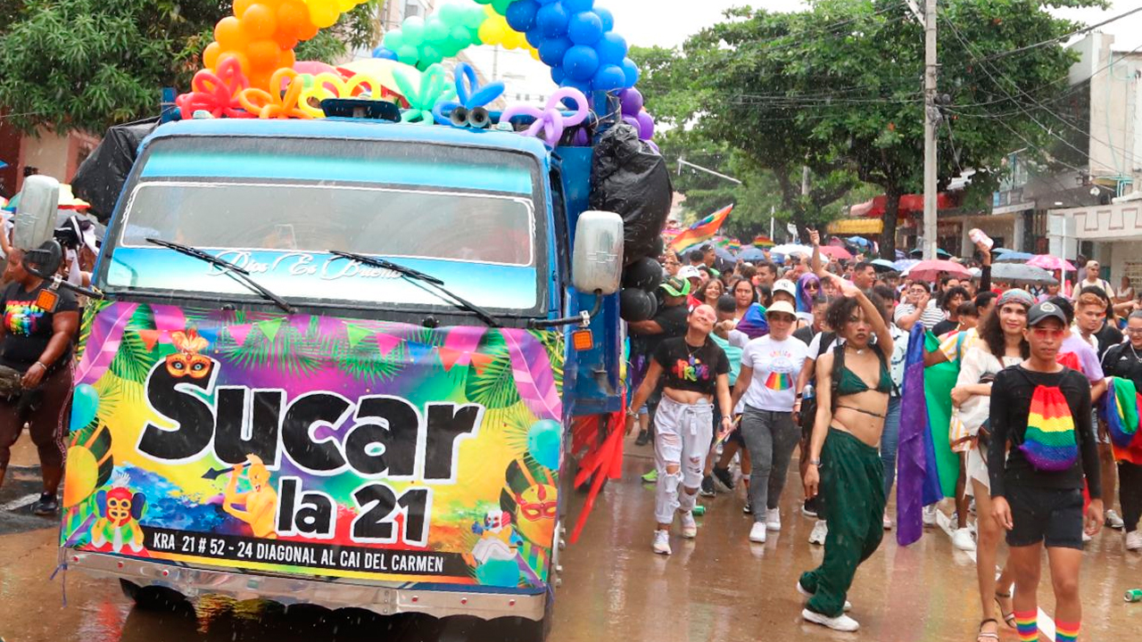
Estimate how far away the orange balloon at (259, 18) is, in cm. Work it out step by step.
Endpoints: (256, 2), (256, 40)
True span ≈ 23.7 cm
Span in pixels = 40 - 2 = 38 px
Focal length ≈ 1260 px
Depth = focal length × true span / span in pixels = 1260 × 23.7 / 38 = 785.8 cm
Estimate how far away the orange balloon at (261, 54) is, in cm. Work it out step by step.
Endpoints: (245, 52), (281, 52)
True span ≈ 22.2 cm
Span in pixels = 281 - 245 = 36 px
Depth = focal length × true span / span in pixels = 1260 × 22.2 / 36 = 777.0 cm
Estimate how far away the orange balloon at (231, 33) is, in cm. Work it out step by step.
Endpoints: (229, 16), (229, 49)
True span ≈ 21.0 cm
Span in pixels = 49 - 16 = 33 px
Depth = focal length × true span / span in pixels = 1260 × 21.0 / 33 = 801.8 cm
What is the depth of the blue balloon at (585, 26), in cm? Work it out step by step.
Endpoints: (567, 28), (603, 28)
True span ≈ 22.2 cm
Span in pixels = 603 - 567 = 36 px
Depth = focal length × true span / span in pixels = 1260 × 22.2 / 36 = 777.0 cm
